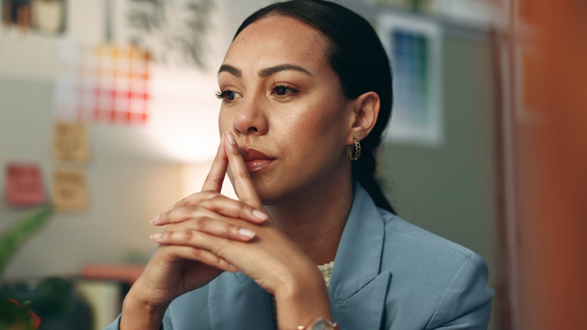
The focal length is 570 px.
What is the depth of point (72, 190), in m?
2.543
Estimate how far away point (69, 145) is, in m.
2.553
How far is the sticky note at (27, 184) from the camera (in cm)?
243.4
